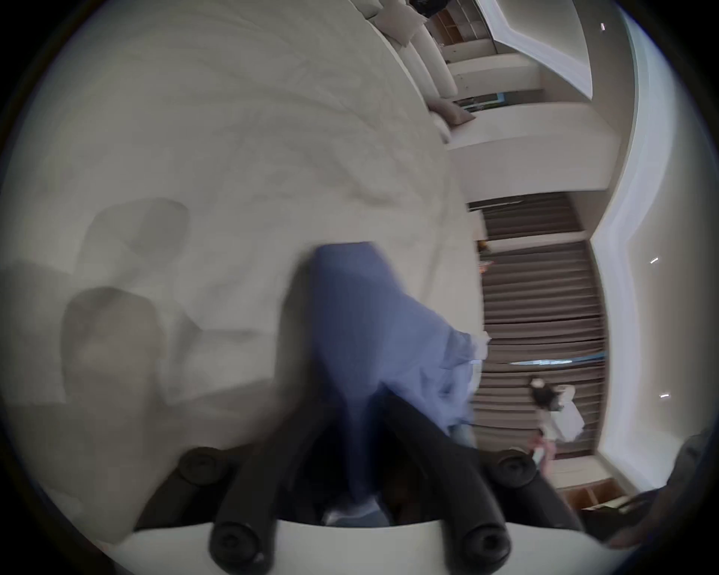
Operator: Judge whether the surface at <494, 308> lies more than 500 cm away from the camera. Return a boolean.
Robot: false
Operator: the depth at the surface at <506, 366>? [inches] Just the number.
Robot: 97.5
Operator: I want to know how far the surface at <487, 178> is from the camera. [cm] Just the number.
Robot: 167.1
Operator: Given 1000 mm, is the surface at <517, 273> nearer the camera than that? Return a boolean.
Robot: false
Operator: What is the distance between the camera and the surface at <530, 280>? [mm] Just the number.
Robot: 2640
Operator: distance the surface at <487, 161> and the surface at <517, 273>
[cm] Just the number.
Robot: 208.0
